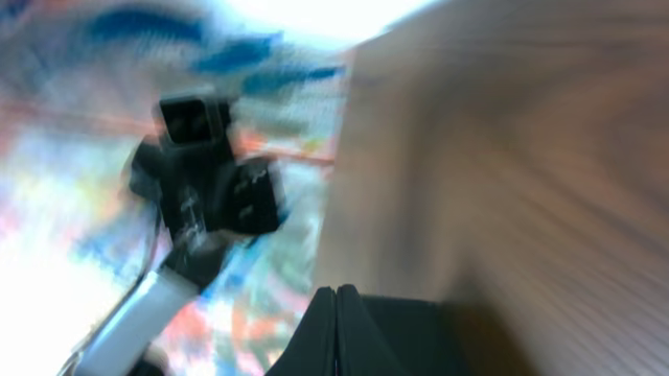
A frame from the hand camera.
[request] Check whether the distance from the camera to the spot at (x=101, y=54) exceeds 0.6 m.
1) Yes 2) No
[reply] 1
